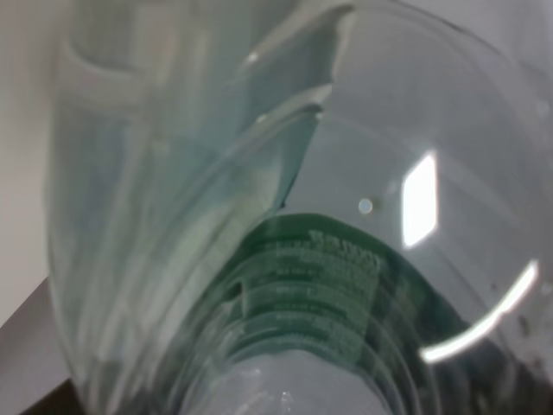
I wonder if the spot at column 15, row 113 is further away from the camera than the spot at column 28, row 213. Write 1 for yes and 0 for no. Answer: 0
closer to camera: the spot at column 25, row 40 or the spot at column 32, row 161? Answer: the spot at column 25, row 40
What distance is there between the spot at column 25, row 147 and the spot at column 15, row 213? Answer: approx. 4.3 cm
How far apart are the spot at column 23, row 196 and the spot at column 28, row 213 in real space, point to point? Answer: approx. 1.7 cm
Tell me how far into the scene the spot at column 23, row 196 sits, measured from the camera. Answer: approx. 28.9 cm
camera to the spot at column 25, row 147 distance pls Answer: approx. 26.8 cm
